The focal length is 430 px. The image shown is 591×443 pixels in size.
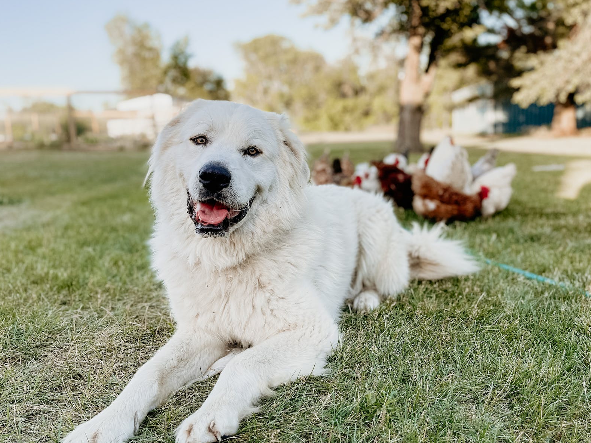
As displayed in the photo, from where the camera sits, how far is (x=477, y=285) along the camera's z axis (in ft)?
10.8

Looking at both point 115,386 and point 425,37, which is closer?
point 115,386

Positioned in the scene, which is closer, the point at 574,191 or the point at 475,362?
the point at 475,362

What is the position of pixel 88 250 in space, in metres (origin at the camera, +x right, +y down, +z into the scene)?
(-2.15, 0.31, 4.45)

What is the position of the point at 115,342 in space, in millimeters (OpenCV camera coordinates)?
(-1083, 727, 2571)

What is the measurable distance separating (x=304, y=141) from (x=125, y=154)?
11760mm

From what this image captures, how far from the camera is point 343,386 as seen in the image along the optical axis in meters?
2.05

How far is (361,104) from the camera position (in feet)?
185

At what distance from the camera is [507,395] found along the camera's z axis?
6.49 ft

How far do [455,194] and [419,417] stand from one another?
3.98 m

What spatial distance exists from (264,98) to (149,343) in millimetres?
70711

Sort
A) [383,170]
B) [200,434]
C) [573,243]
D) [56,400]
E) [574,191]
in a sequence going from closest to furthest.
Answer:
[200,434]
[56,400]
[573,243]
[383,170]
[574,191]

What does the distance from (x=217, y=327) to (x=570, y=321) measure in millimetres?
2115

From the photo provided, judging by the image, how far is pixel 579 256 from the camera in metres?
3.89

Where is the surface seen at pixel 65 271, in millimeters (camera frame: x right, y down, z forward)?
(-2012, 437, 3749)

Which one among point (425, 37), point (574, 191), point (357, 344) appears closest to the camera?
point (357, 344)

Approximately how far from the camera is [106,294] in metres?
3.30

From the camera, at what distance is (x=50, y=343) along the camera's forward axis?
2.55 m

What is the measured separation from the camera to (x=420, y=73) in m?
17.8

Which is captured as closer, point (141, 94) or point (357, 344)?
point (357, 344)

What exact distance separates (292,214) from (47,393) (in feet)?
5.04

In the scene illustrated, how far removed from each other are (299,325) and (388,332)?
2.06ft

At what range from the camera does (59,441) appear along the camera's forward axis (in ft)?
5.71
